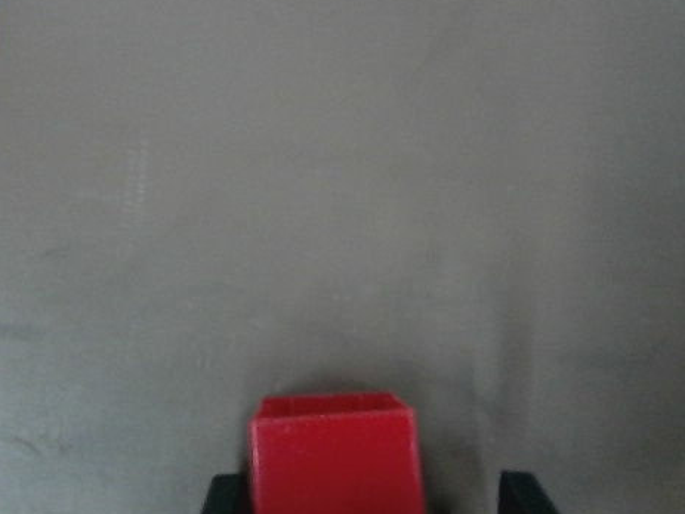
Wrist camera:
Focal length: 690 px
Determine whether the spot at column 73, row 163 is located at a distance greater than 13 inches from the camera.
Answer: no
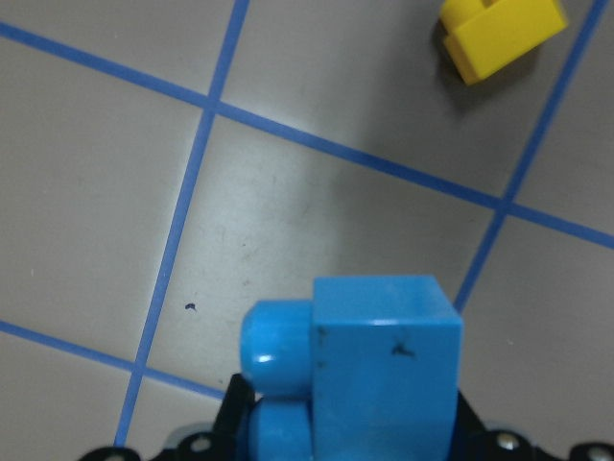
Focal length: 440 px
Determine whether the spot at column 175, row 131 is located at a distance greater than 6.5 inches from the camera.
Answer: yes
